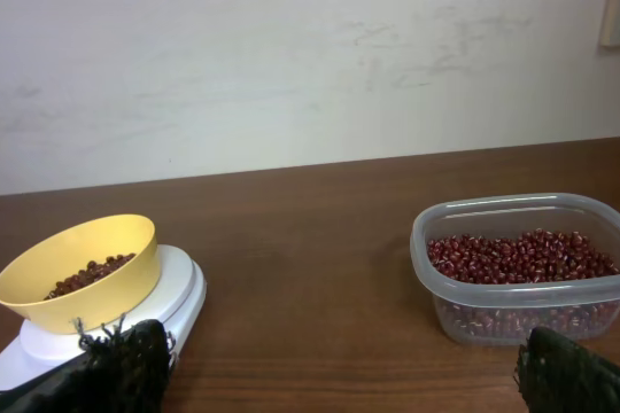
Moving straight along its axis, the tool tip reaches the level of the scale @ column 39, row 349 after 14 cm.
Taken left-right from the claw, the scale is located 24 cm left.
In the camera picture, the jaws need to travel toward the scale by going down.
The sideways correction needed to align the end effector with the bowl @ column 118, row 234 is 23 cm left.
The remaining forward travel before the fingers are even with the bowl @ column 118, row 234 is 25 cm.
